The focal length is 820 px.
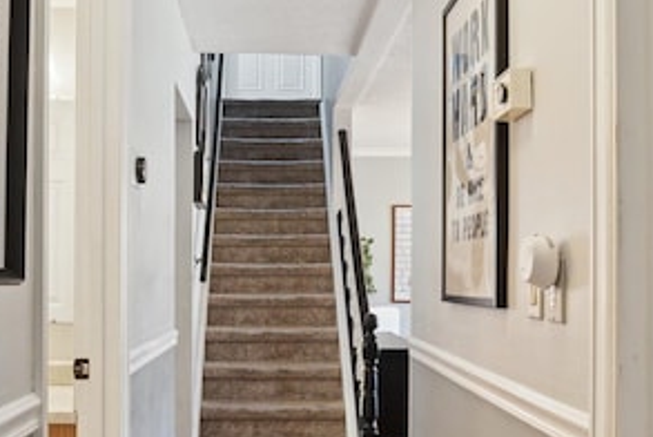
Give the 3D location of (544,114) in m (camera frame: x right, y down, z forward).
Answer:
(0.40, -0.19, 1.56)

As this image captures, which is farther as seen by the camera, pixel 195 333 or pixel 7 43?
pixel 195 333

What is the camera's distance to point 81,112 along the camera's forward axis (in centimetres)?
218

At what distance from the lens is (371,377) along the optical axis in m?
4.39

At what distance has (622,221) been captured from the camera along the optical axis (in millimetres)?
1238

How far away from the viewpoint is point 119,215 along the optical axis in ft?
7.18

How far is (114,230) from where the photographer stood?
2176 mm

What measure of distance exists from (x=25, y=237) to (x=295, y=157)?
18.8ft

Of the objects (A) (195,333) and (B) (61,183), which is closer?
(B) (61,183)

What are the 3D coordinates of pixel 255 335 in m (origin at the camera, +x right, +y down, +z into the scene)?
(-0.45, 0.74, 5.09)

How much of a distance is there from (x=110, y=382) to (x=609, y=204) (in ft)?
4.65

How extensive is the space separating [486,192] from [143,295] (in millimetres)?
1322

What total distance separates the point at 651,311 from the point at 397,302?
8179mm

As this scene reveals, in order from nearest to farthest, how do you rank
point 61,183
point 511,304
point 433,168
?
point 511,304
point 433,168
point 61,183

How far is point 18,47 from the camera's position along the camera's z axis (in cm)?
122

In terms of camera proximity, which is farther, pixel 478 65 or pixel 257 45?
pixel 257 45

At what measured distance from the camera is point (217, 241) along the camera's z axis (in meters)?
5.91

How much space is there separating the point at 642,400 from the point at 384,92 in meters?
4.92

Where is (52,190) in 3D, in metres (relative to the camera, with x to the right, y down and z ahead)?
(-1.05, -0.11, 3.09)

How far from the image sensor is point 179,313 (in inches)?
176

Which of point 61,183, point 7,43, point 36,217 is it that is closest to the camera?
point 7,43

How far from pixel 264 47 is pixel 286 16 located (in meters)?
0.62

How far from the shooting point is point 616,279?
1236mm
